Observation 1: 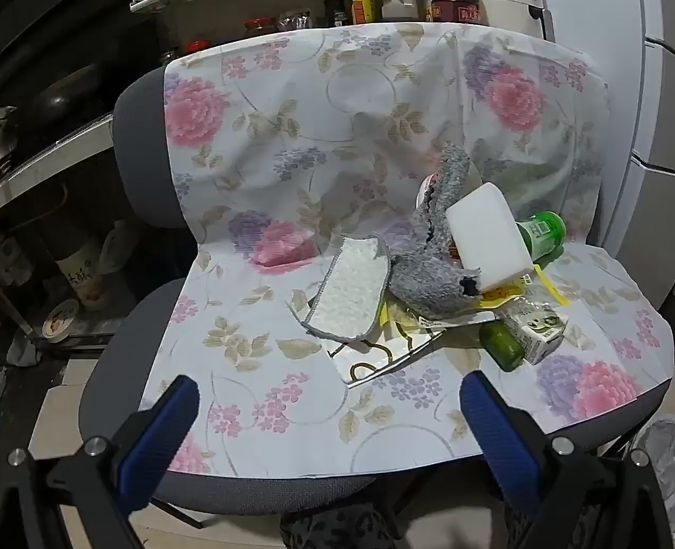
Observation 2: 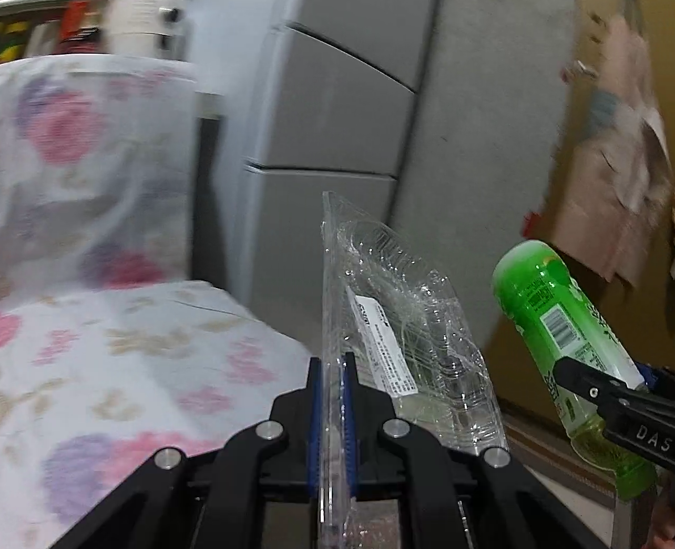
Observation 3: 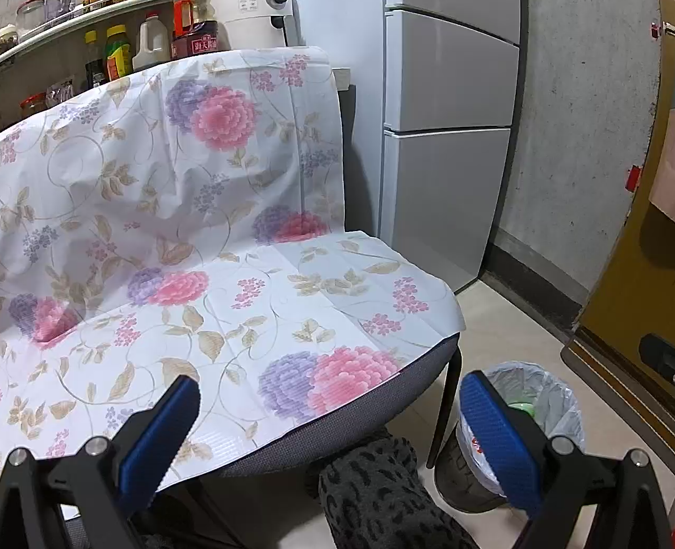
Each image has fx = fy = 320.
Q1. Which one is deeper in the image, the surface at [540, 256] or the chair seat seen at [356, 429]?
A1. the surface at [540, 256]

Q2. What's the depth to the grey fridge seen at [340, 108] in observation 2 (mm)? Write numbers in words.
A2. six hundred thirteen millimetres

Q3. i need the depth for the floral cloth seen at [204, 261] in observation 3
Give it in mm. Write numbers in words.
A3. five hundred forty-three millimetres

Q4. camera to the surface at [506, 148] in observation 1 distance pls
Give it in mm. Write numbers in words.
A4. four hundred thirty-seven millimetres

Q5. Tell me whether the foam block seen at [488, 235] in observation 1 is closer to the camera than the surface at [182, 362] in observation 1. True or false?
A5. true

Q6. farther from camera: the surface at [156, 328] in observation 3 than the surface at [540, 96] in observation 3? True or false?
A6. false

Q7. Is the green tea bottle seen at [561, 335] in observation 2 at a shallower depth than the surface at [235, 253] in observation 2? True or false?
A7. true

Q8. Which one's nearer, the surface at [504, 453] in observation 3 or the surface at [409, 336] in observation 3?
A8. the surface at [504, 453] in observation 3

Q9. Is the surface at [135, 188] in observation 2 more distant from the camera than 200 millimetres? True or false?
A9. true

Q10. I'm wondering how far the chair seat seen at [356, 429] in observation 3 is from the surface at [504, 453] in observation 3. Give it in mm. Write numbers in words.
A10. two hundred sixty millimetres

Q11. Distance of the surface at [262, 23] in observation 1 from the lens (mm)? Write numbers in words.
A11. six hundred thirty-four millimetres

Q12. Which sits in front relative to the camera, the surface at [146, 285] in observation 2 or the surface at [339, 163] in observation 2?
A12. the surface at [146, 285] in observation 2

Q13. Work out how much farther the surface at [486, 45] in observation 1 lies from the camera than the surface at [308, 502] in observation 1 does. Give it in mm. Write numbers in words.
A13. one hundred thirty-two millimetres

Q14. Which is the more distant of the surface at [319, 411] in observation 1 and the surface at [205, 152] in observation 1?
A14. the surface at [205, 152] in observation 1

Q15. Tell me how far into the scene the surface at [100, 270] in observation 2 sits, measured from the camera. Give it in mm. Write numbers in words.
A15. three hundred eighty-five millimetres

